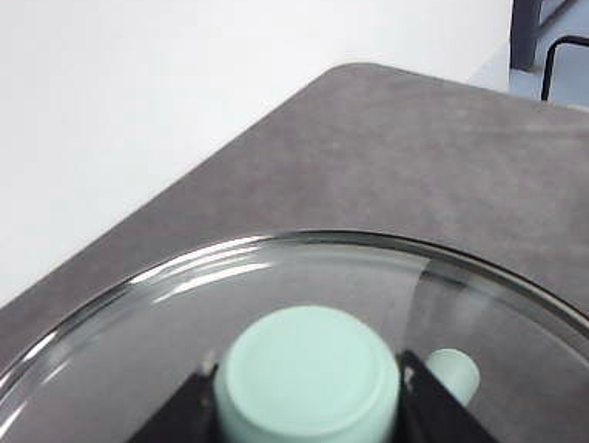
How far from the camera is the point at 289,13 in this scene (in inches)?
32.41

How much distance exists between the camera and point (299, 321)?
0.120 meters

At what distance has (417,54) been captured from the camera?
1120 millimetres

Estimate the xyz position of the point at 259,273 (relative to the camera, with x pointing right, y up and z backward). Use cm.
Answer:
(-1.0, -1.5, -19.9)

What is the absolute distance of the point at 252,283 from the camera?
19.8 cm

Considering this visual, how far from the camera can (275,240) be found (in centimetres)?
20.2

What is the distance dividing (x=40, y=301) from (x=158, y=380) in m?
0.489

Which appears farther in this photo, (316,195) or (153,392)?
(316,195)

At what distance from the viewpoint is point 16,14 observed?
1.800ft

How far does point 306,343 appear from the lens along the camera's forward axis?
0.116m

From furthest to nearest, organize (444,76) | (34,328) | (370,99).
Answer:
(444,76), (370,99), (34,328)

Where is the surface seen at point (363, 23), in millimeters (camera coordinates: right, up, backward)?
(95, 272, -960)

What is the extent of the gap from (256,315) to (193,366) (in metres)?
0.022

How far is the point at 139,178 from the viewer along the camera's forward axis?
28.11 inches

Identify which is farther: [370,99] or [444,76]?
[444,76]

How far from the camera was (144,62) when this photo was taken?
66.9 centimetres

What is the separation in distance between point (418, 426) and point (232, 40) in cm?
70.6

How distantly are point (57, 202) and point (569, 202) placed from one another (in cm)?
48.2

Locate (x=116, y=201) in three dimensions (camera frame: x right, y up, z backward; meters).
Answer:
(-0.177, 0.020, -0.699)

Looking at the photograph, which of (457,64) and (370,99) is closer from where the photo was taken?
(370,99)

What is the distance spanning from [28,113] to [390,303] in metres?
0.479

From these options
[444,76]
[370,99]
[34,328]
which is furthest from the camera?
[444,76]

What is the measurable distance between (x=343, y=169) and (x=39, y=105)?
1.025ft
